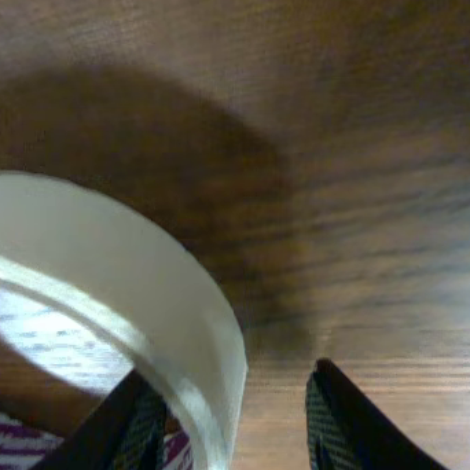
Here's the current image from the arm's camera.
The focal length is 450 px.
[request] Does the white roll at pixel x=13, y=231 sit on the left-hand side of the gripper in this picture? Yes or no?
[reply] Yes
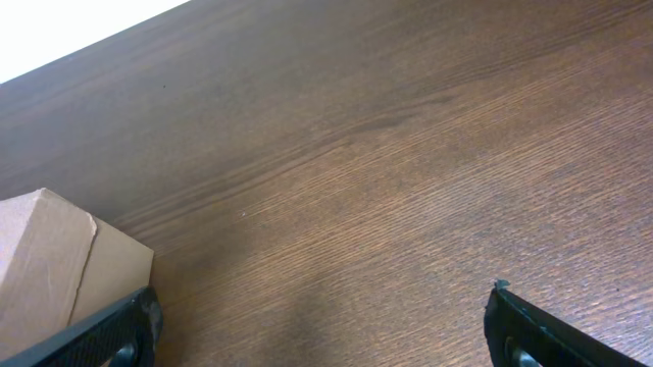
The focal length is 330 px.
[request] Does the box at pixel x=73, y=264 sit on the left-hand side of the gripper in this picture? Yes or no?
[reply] Yes
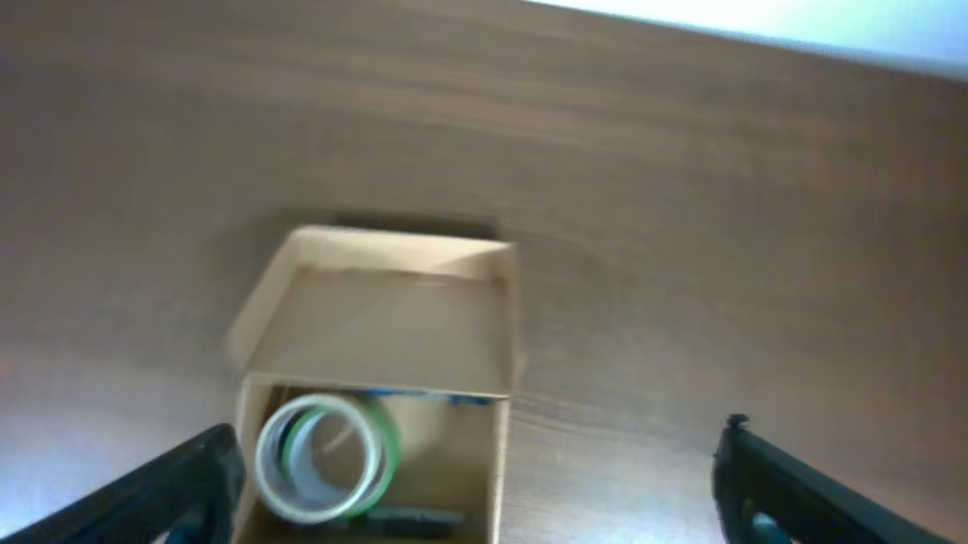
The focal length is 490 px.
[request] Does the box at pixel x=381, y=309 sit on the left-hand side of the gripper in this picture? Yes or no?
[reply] Yes
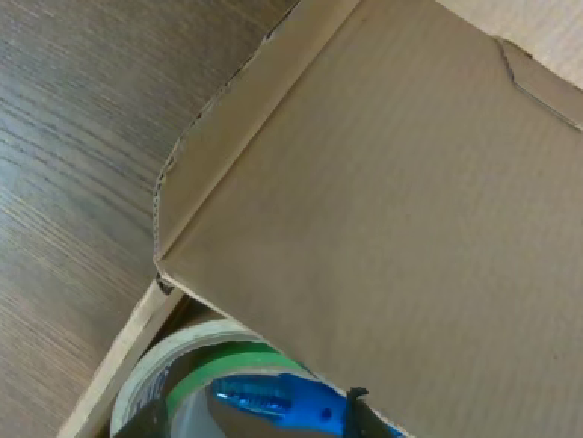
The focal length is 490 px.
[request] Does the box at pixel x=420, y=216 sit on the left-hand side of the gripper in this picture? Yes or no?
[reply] No
